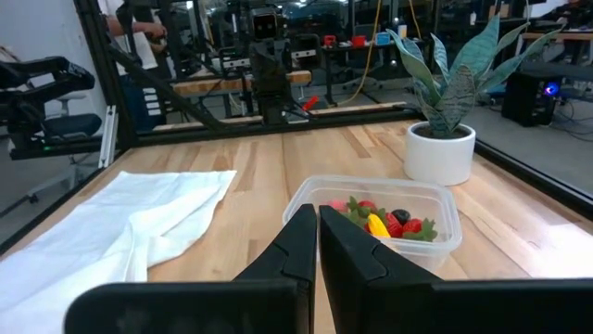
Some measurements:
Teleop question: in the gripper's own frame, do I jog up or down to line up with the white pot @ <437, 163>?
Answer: down
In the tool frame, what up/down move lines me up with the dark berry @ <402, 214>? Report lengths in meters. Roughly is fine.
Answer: down by 0.13 m
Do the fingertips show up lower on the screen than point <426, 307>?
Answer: no
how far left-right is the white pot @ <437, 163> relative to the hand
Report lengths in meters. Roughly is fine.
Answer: right by 0.21 m
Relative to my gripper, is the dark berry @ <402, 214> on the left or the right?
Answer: right
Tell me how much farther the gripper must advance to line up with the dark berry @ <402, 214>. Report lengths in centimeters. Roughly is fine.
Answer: about 22 cm
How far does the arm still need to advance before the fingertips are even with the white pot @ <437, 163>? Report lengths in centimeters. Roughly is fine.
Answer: about 34 cm
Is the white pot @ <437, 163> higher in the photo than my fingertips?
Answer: yes
